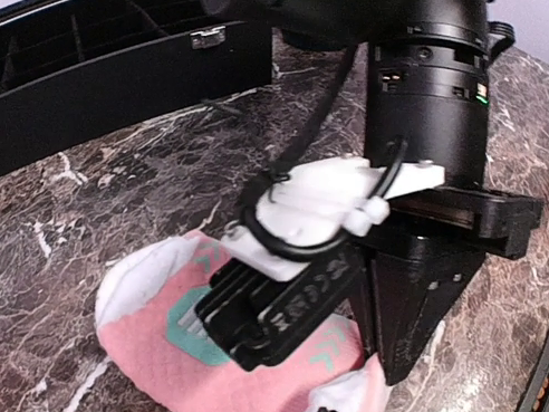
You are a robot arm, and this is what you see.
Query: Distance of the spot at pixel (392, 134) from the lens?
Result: Around 5.5 in.
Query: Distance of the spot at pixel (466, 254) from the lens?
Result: Around 6.0 in.
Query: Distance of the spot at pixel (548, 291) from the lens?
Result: Around 9.0 in.
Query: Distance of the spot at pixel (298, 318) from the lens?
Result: Around 4.3 in.
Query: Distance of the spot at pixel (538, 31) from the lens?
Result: Around 20.7 in.
